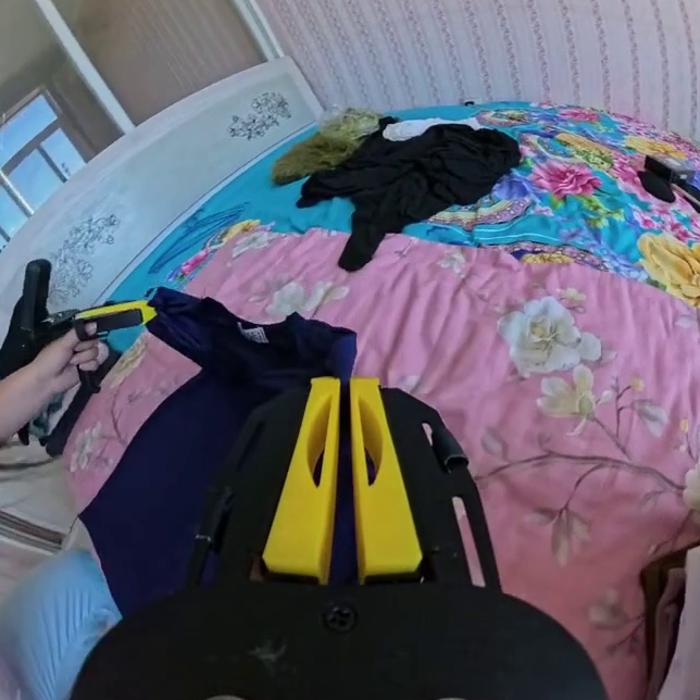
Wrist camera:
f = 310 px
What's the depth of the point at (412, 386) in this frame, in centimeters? About 33.9 cm
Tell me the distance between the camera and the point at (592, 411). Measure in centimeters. About 24.2 cm
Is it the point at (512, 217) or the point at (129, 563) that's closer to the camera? The point at (129, 563)
